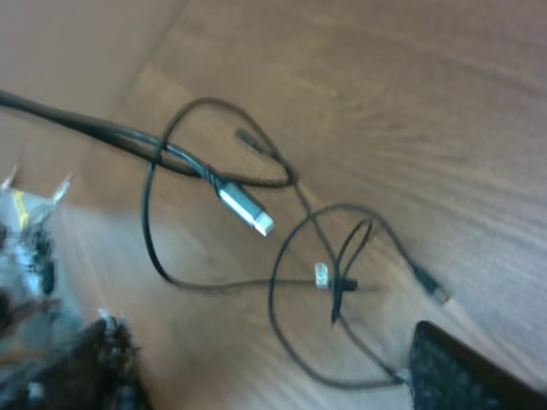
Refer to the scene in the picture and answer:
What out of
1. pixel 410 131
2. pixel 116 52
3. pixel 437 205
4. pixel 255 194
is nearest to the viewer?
pixel 437 205

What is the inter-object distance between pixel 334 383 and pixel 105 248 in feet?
1.577

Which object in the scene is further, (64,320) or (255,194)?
(64,320)

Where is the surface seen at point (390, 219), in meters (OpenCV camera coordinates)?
(0.126, 0.015, 0.397)

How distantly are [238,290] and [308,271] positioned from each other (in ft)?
0.340

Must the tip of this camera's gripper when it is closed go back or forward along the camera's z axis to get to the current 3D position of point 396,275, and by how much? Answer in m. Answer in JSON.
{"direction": "forward", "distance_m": 0.283}

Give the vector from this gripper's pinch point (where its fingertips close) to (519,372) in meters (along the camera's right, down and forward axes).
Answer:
(0.202, 0.104, 0.207)

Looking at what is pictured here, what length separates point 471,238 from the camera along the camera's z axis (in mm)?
349

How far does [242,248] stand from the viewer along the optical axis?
497 mm

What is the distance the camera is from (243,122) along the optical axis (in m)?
0.564

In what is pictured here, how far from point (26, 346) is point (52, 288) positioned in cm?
35.8

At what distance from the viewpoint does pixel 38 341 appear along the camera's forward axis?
2.087 meters

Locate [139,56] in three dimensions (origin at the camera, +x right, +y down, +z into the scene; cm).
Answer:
(-28.2, -31.4, 77.6)

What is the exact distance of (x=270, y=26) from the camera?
593mm

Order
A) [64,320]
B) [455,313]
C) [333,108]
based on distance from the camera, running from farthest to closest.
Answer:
1. [64,320]
2. [333,108]
3. [455,313]

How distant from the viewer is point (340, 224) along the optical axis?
42.8cm

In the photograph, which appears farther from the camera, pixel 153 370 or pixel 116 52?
pixel 116 52

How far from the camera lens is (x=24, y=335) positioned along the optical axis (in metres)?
2.031

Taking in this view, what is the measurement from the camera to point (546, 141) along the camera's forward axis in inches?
13.27

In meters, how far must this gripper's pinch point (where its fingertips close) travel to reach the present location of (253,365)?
0.379

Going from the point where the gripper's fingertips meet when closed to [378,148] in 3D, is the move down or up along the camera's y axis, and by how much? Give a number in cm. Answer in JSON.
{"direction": "up", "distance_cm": 10.0}

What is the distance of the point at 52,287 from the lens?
2255 mm

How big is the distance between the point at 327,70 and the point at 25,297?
254.8cm

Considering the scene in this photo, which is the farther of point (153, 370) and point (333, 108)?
point (153, 370)

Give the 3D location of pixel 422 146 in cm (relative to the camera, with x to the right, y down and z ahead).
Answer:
(16.2, -6.4, 40.1)

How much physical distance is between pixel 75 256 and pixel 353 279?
57.1 centimetres

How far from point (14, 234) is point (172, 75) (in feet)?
9.062
